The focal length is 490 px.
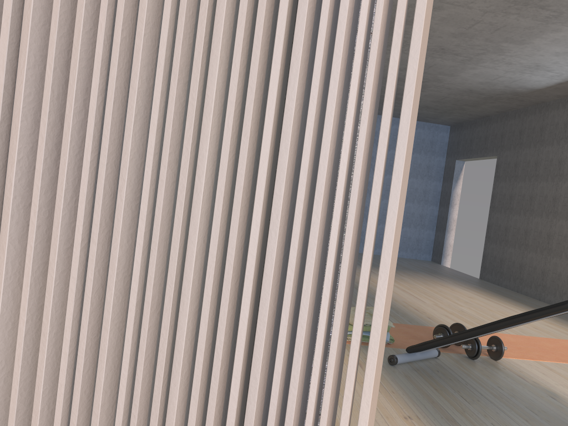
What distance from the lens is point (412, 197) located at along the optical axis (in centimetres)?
994

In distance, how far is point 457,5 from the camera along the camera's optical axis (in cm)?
415

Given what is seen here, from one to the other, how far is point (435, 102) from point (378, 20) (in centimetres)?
777

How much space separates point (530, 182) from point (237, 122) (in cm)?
741

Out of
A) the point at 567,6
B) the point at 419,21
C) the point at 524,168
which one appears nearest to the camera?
the point at 419,21

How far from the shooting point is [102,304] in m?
0.73

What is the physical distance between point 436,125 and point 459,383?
25.4 ft

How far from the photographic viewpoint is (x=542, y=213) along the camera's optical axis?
22.3 ft

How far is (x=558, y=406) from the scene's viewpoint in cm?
281

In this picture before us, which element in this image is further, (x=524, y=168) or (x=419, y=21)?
(x=524, y=168)

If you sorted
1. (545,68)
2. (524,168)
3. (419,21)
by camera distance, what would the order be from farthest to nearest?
(524,168) → (545,68) → (419,21)

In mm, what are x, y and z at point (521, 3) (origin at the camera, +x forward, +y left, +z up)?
(3958, -1908, 1689)

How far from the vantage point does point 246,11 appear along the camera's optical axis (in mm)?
706

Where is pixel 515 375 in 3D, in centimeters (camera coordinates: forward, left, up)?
(327, -154, -108)

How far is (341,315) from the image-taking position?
75 centimetres

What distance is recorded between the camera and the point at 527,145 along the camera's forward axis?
24.1 feet

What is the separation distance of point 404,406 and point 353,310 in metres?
1.29

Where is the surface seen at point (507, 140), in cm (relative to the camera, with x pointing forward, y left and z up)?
(786, -358, 117)

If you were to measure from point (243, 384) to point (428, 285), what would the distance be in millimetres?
6362

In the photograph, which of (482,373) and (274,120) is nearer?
(274,120)

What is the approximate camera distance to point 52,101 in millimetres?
684

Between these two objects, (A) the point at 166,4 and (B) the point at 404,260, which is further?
(B) the point at 404,260

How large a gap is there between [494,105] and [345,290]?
7806mm
